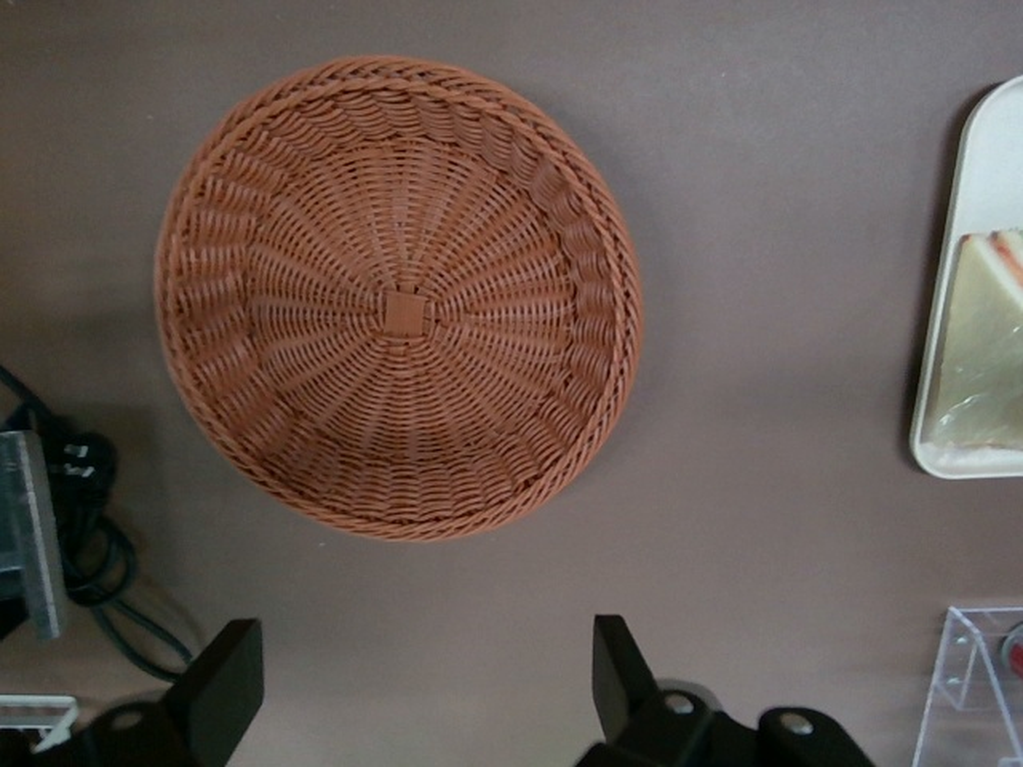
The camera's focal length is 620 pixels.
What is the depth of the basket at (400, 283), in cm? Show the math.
True span: about 28.7 cm
Edge pixels: (157, 298), (640, 298)
Apparent span = 640 - 157 = 483 px
Distance from the camera = focal length * true span / apparent span = 620 * 28.7 / 483 = 36.8 cm
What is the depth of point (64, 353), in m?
0.438
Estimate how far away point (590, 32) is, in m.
0.369
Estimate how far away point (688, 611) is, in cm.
50.1
